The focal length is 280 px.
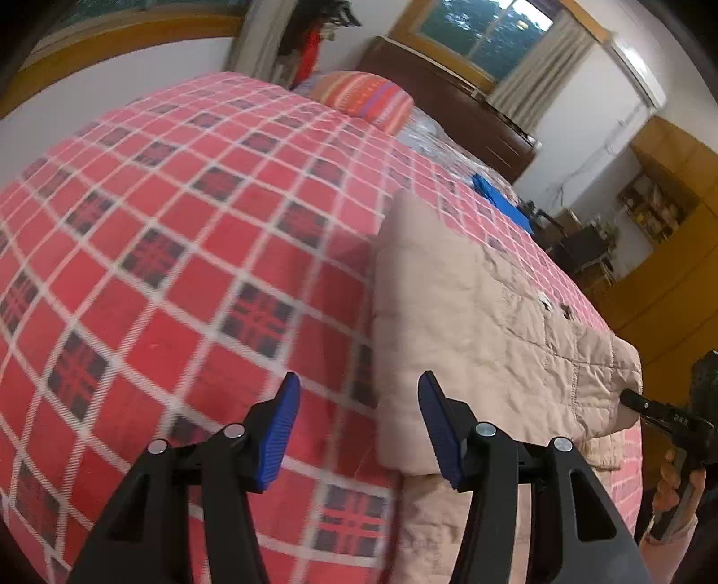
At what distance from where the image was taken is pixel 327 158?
304 millimetres

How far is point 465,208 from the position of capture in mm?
414

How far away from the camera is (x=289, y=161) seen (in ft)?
0.873

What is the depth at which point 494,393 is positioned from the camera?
19.3 cm

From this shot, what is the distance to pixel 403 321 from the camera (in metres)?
0.170

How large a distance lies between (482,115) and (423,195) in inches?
89.26

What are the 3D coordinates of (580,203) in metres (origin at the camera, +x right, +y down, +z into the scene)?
(2.312, -1.050, 2.007)

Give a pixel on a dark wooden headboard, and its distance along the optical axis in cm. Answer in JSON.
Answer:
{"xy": [453, 112], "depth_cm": 183.2}

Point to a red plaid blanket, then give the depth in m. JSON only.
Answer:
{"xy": [189, 234], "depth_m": 0.171}

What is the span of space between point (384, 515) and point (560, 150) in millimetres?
2969

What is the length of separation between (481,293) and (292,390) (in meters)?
0.204

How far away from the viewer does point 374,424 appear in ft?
0.533

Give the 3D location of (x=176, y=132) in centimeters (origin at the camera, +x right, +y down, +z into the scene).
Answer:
(-20.9, -19.7, 21.6)

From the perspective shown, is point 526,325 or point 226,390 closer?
point 226,390

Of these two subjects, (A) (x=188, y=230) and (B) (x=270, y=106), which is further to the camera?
(B) (x=270, y=106)

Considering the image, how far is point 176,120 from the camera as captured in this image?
0.746 feet

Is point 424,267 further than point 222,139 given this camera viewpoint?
No

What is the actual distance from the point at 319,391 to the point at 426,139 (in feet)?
6.224

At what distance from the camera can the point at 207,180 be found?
0.203 meters
